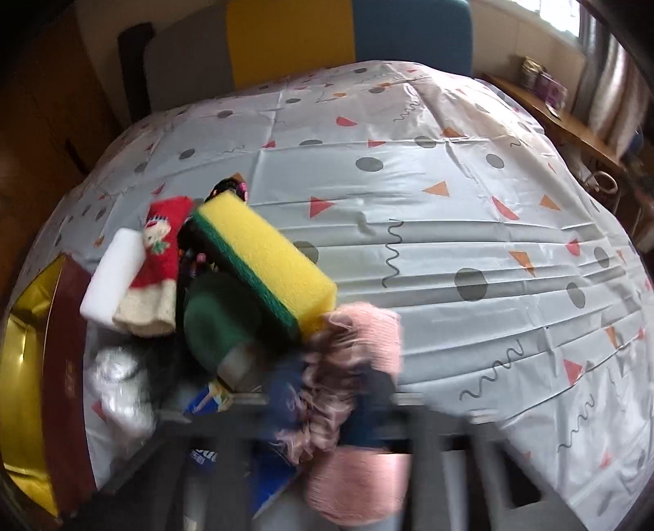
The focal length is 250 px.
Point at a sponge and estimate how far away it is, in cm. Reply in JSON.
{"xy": [287, 282], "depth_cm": 10.9}
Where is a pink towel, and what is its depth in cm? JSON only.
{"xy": [352, 485], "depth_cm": 8.9}
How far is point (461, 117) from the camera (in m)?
0.270
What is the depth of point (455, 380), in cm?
14.2
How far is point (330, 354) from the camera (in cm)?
10.8
